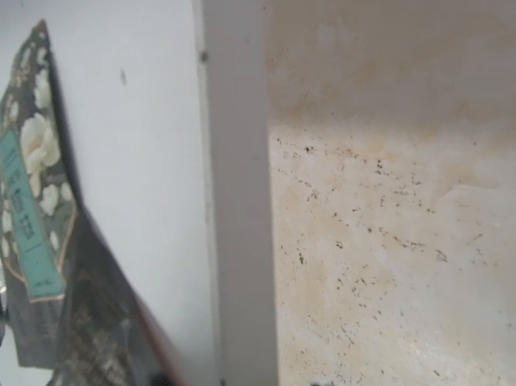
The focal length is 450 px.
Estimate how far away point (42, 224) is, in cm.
13.0
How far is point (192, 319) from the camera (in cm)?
7.5
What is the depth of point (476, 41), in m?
0.189
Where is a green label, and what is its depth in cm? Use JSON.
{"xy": [46, 286], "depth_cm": 13.7}
